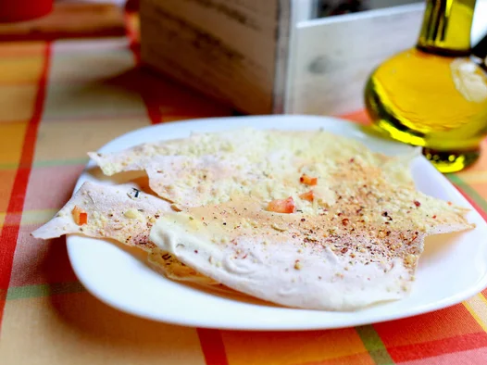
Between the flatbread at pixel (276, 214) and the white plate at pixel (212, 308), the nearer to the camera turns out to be the white plate.
